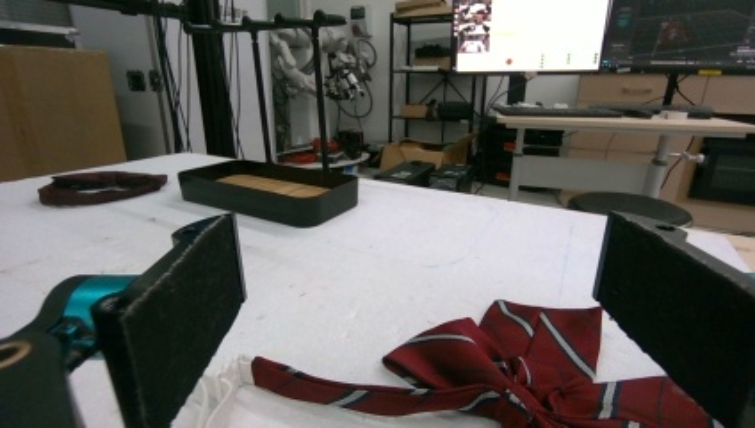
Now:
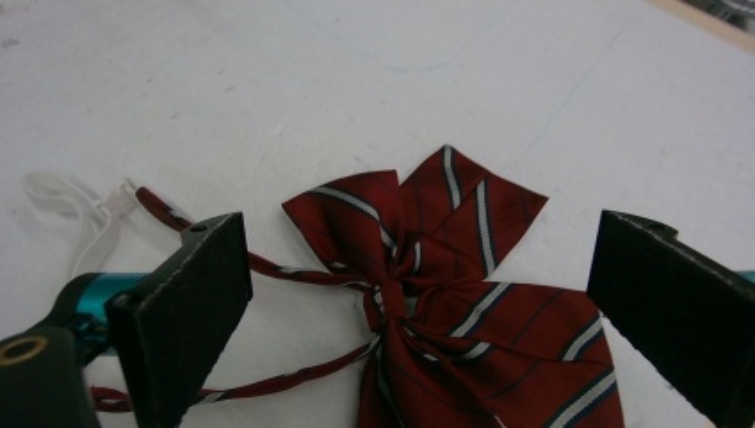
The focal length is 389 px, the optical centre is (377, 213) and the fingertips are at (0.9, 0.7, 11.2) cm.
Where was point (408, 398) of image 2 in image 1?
out of view
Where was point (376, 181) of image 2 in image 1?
[459, 323]
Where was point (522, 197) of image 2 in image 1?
[580, 314]
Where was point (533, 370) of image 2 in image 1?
out of view
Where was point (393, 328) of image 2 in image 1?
[543, 421]
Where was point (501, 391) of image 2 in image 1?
out of view
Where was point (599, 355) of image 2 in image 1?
out of view
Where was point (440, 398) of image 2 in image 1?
out of view
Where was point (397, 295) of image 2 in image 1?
[529, 396]
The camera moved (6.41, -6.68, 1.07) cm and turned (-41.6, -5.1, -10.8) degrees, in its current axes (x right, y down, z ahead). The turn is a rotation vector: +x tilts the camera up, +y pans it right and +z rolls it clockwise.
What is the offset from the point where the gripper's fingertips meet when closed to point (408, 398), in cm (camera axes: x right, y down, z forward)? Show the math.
Match in image 1: out of view, so can't triangulate
Depth ~ 13.3 cm
Right of the camera = (x - centre x) * depth / focal length = (408 - 377) * 13.3 / 389 = 1.1 cm
Down from the camera = (y - centre y) * depth / focal length = (398 - 213) * 13.3 / 389 = 6.3 cm
Offset = (right, down, depth) - fingertips = (1.1, 6.3, 13.3) - (0.9, 0.7, 11.2) = (0.2, 5.6, 2.1) cm
Would the fingertips close on that exact spot? no
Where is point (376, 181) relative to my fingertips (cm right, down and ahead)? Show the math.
Match in image 1: (459, 323)
Lens distortion: small
With the camera's turn undone = (459, 323) rotated by (41.6, 5.1, 10.8) degrees = (508, 45)
Disparity in y = 45 - 181 = -136 px
Pixels from centre = 45 - 213 = -168 px
Depth = (focal length * move down - pixels from centre * move ahead) / disparity = (389 * (-6.68) - (-168) * 1.07) / (-136) = (-2598.52 - (-179.76)) / (-136) = -2418.76 / (-136) = 17.8 cm
Right of the camera = (x - centre x) * depth / focal length = (376 - 377) * 17.8 / 389 = 0.0 cm
Down from the camera = (y - centre y) * depth / focal length = (181 - 213) * 17.8 / 389 = -1.5 cm
Offset = (right, down, depth) - fingertips = (0.0, -1.5, 17.8) - (0.9, 0.7, 11.2) = (-0.9, -2.2, 6.6) cm
Would the fingertips close on that exact spot? no
